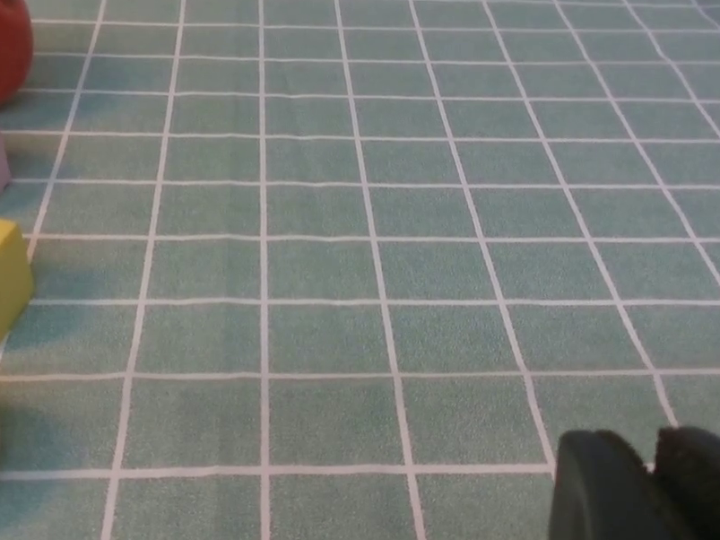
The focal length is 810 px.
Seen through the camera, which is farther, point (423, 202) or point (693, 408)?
point (423, 202)

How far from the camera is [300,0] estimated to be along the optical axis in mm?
509

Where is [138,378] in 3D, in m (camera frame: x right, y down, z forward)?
(-0.079, 0.039, 0.286)

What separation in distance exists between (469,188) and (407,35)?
144mm

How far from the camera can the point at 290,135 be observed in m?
0.404

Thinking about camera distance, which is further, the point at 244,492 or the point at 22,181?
the point at 22,181

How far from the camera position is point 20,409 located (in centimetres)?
27.1

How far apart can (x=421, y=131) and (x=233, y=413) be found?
194 millimetres

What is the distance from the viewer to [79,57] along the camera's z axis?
447mm

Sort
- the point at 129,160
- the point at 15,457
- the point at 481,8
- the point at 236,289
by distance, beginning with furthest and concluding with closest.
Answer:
1. the point at 481,8
2. the point at 129,160
3. the point at 236,289
4. the point at 15,457

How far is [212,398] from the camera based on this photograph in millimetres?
283

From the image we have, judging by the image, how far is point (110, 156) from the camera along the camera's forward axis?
0.383 m

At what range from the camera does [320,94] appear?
0.433 m

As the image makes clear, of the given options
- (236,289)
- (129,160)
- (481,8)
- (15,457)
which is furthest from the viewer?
(481,8)

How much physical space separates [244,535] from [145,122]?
0.766 feet

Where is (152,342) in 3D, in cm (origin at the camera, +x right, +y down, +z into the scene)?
(-7.7, 2.7, 30.0)

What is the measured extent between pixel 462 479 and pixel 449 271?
99mm

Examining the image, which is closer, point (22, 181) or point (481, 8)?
point (22, 181)

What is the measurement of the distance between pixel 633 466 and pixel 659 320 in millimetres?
243

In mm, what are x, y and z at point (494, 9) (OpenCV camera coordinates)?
(82, -160, 513)

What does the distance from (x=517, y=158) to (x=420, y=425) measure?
16.9cm

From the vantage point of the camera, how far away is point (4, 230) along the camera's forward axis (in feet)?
0.926

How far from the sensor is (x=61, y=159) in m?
0.378
